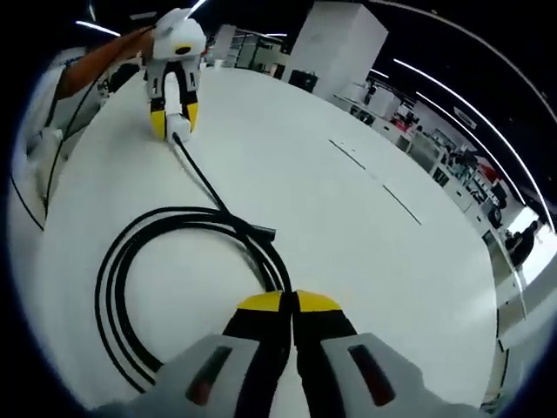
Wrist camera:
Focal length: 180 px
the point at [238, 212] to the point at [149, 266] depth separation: 0.07m
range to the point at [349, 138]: 0.52m
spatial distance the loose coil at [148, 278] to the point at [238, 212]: 0.11m
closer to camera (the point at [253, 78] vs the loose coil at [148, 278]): the loose coil at [148, 278]
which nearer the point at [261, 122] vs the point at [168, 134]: the point at [168, 134]
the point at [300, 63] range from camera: 2.44m
